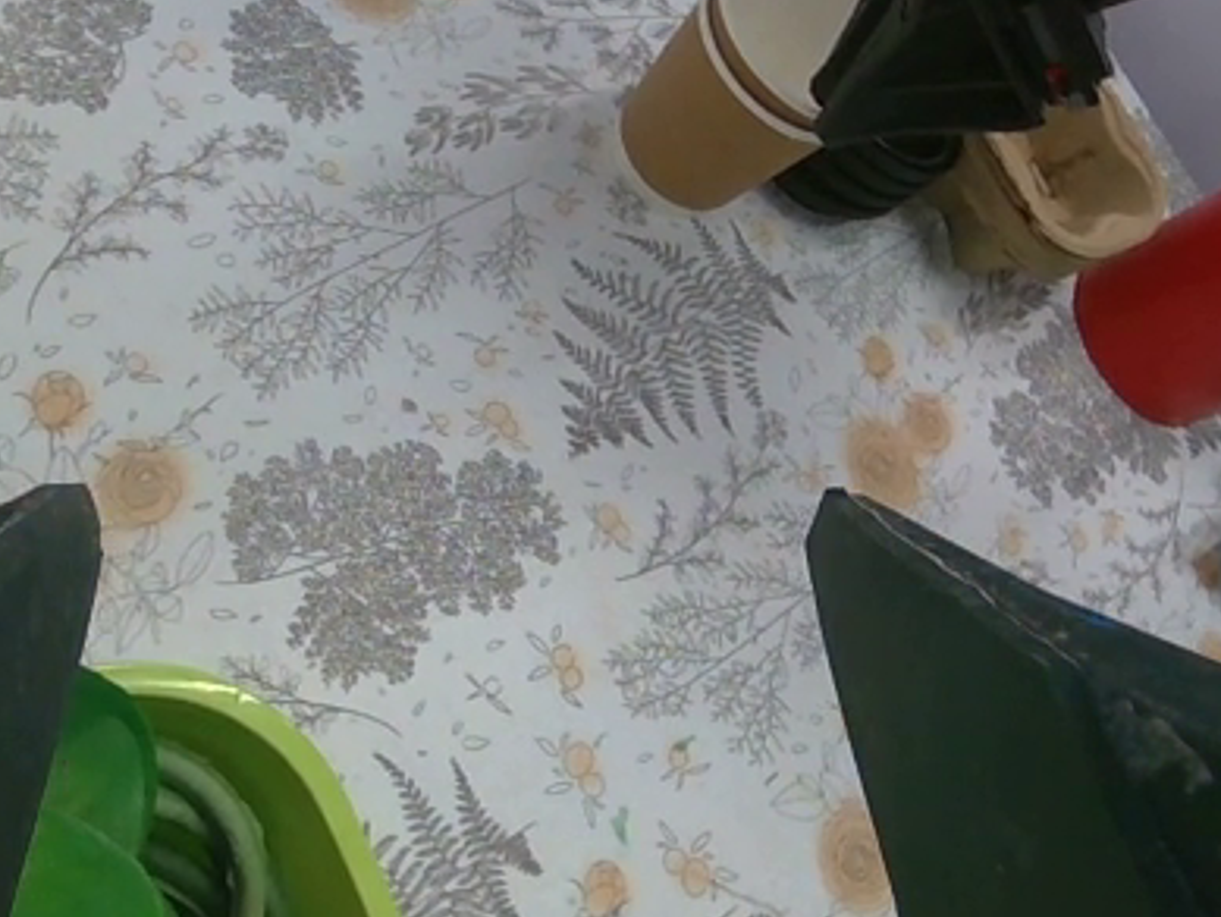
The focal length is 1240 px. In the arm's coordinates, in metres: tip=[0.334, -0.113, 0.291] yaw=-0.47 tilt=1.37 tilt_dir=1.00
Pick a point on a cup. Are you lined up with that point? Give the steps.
Cup: at (701, 127)
Going straight down, the gripper lands at: (153, 743)
Gap right in the image ≈ 0.205 m
Gap up in the image ≈ 0.272 m
Image right, in the arm's axes = (cos(yaw), sin(yaw)) = (cos(-0.47), sin(-0.47)) = (0.892, -0.453)
Image up, in the arm's axes = (-sin(yaw), cos(yaw)) = (0.453, 0.892)
Move = gap right × image right + gap up × image up = 0.205 × (0.892, -0.453) + 0.272 × (0.453, 0.892) = (0.306, 0.150) m
Goal = tip + move = (0.334, -0.113) + (0.306, 0.150) = (0.640, 0.037) m
Distance to move = √(0.306² + 0.150²) = 0.341 m
Lined up (within 0.02 m)? 0.341 ≥ 0.02, so no
